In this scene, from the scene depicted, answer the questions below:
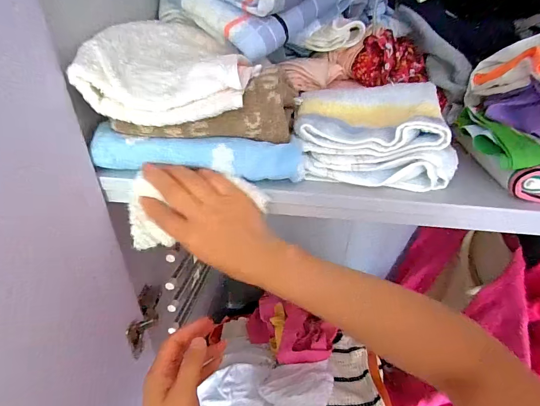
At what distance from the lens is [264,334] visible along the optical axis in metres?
0.754

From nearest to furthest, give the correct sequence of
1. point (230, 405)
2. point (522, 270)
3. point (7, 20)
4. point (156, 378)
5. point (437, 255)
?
point (7, 20), point (156, 378), point (522, 270), point (230, 405), point (437, 255)

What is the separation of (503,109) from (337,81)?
0.737 ft

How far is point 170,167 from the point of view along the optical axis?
1.040 ft

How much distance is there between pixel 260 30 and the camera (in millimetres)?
355

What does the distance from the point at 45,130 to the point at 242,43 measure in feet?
0.662

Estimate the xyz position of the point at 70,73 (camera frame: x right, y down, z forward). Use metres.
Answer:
(-0.159, -0.104, 0.279)

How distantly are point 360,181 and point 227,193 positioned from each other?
0.133 m

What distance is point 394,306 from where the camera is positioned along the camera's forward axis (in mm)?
283

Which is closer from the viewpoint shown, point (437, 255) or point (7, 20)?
point (7, 20)

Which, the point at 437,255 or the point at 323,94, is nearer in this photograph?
the point at 323,94

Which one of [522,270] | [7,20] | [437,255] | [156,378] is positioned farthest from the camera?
[437,255]

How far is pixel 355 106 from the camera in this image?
0.404 m

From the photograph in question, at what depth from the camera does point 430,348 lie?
0.258m

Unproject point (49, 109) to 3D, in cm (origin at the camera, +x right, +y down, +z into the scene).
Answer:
(-17.9, -7.6, 28.3)

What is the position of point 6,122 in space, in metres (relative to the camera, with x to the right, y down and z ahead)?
(-0.195, -0.060, 0.261)

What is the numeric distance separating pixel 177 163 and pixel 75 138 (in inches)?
3.43

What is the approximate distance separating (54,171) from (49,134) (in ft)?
0.106

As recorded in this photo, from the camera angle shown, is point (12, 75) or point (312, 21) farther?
point (312, 21)

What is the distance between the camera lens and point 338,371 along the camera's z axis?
713mm

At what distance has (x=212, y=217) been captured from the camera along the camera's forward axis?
0.306m

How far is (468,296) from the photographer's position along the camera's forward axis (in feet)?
1.945

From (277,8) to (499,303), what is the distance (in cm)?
56.6
